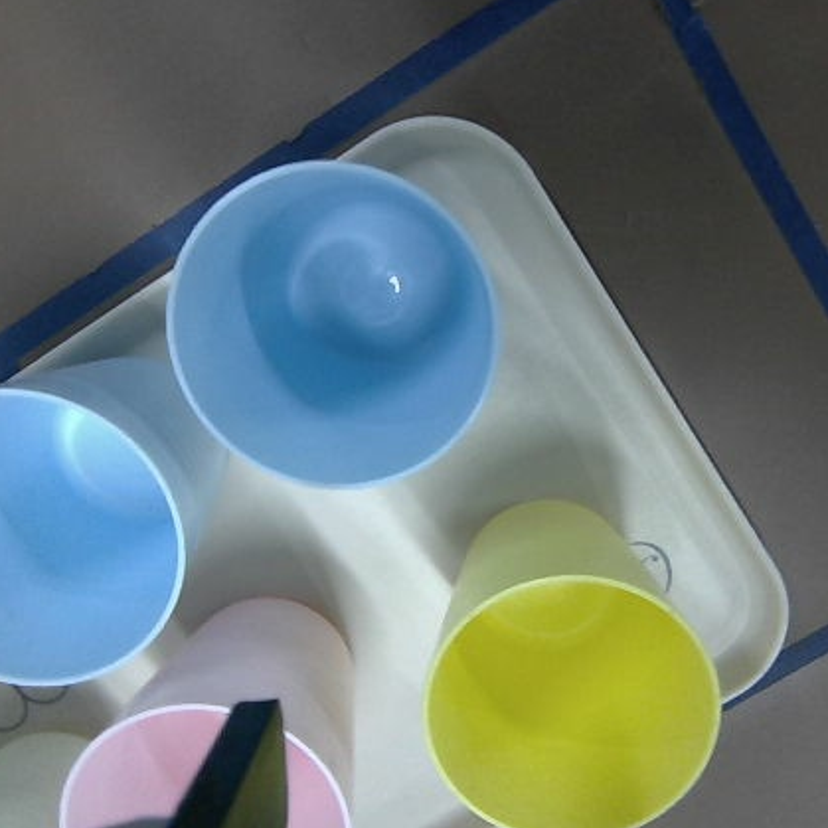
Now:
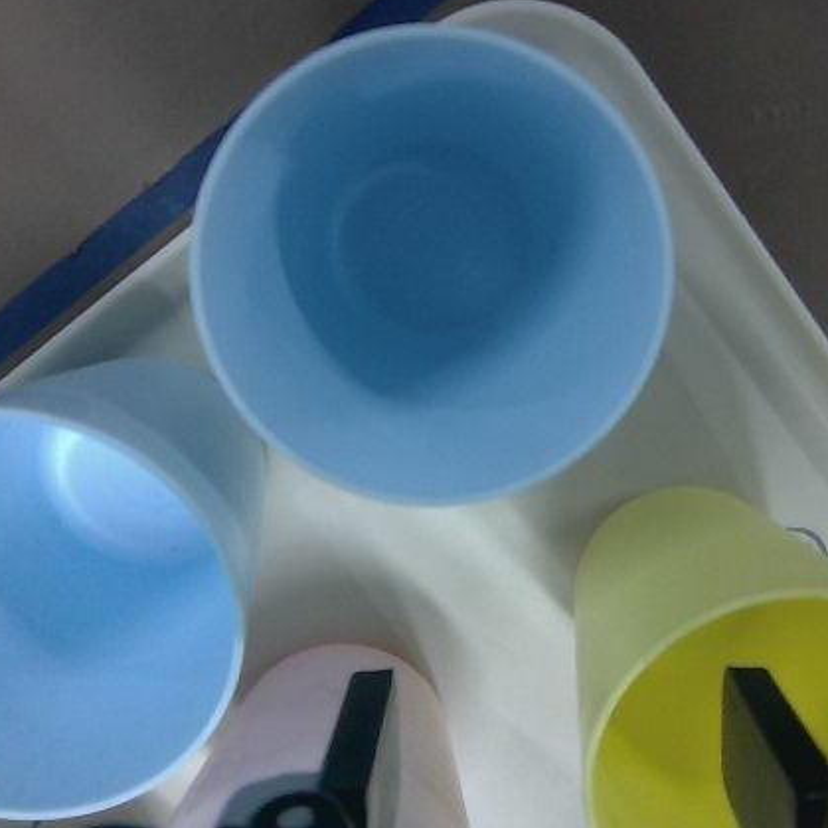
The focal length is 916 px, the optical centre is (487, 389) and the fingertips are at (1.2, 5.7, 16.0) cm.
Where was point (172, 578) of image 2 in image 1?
[141, 527]
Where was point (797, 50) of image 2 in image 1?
[664, 169]
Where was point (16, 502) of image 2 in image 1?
[33, 460]
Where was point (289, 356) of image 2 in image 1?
[239, 372]
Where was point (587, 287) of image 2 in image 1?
[463, 343]
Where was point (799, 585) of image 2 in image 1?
[588, 575]
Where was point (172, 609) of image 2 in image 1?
[141, 553]
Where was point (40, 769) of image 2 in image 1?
[31, 653]
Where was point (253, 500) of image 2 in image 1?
[207, 475]
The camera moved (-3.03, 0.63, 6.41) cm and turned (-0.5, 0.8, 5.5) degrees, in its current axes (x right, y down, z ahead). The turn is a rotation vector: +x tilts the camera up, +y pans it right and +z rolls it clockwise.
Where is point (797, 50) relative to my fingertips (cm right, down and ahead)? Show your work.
Match in image 1: (664, 169)
Lens distortion: small
With the camera's turn undone = (664, 169) rotated by (0.5, -0.8, -5.5) degrees = (629, 146)
Shift in x = 629 - 797 = -168 px
Pixels from centre = 629 - 487 = 142 px
Depth = (focal length * move right - pixels from centre * move ahead) / shift = (916 * (-3.03) - 142 * 6.41) / (-168) = (-2775.48 - 910.22) / (-168) = -3685.7 / (-168) = 21.9 cm
Right of the camera = (x - centre x) * depth / focal length = (797 - 487) * 21.9 / 916 = 7.4 cm
Down from the camera = (y - centre y) * depth / focal length = (50 - 389) * 21.9 / 916 = -8.1 cm
From the fingertips = (right, down, depth) - fingertips = (7.4, -8.1, 21.9) - (1.2, 5.7, 16.0) = (6.2, -13.8, 5.9) cm
Between the fingers? no
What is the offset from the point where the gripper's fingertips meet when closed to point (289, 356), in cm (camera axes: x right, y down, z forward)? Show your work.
Match in image 1: (239, 372)
Lens distortion: small
With the camera's turn undone = (239, 372) rotated by (0.5, -0.8, -5.5) degrees = (224, 388)
Shift in x = 224 - 289 = -65 px
Pixels from centre = 224 - 487 = -263 px
Depth = (focal length * move right - pixels from centre * move ahead) / shift = (916 * (-3.03) - (-263) * 6.41) / (-65) = (-2775.48 - (-1685.83)) / (-65) = -1089.65 / (-65) = 16.8 cm
Right of the camera = (x - centre x) * depth / focal length = (289 - 487) * 16.8 / 916 = -3.6 cm
Down from the camera = (y - centre y) * depth / focal length = (356 - 389) * 16.8 / 916 = -0.6 cm
From the fingertips = (right, down, depth) - fingertips = (-3.6, -0.6, 16.8) - (1.2, 5.7, 16.0) = (-4.8, -6.3, 0.8) cm
Between the fingers? no
